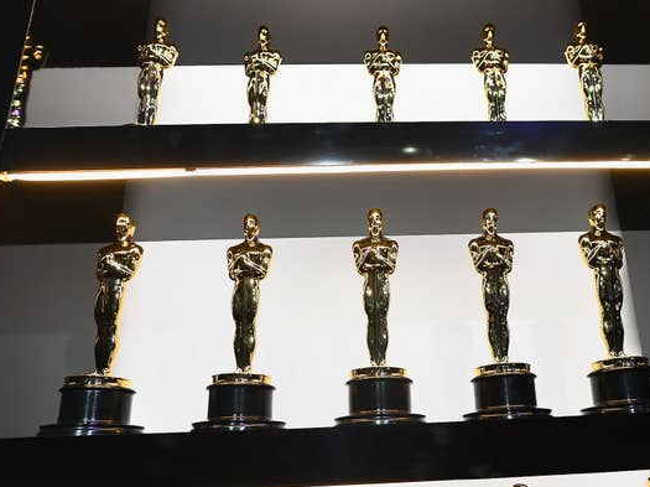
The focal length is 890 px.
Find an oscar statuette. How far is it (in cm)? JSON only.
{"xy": [102, 387], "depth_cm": 128.8}
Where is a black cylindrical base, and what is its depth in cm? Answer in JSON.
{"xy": [93, 412], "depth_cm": 127.7}
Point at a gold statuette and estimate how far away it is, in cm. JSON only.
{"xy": [113, 290], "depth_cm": 136.9}
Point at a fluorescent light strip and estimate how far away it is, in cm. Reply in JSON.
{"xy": [312, 170], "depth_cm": 133.4}
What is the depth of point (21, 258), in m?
1.544
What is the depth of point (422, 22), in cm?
160.3
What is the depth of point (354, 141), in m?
1.323
